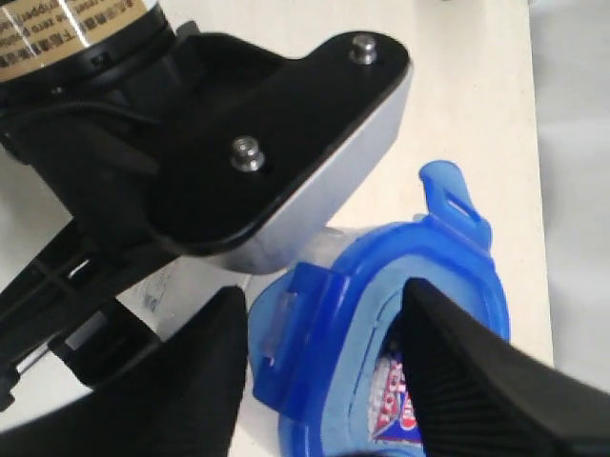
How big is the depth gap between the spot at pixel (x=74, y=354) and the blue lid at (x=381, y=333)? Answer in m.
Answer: approximately 0.023 metres
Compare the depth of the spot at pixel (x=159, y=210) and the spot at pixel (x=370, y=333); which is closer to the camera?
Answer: the spot at pixel (x=159, y=210)
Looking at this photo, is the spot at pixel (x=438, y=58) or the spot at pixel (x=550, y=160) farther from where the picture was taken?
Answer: the spot at pixel (x=550, y=160)
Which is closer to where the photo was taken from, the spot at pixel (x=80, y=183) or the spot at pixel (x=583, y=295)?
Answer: the spot at pixel (x=80, y=183)
